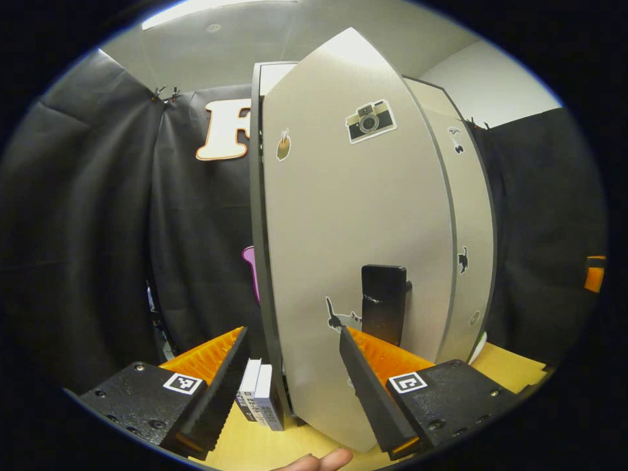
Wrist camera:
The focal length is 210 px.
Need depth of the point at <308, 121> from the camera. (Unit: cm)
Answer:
It's roughly 23 centimetres from the lens.
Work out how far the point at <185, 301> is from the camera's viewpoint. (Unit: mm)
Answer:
That's 568 millimetres.
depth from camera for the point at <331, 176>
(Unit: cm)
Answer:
Estimated at 21 centimetres.
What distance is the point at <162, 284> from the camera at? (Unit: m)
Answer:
It's about 0.53 metres away.
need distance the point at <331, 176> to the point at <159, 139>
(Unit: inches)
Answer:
approx 30 inches
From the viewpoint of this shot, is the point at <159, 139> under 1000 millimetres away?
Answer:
yes
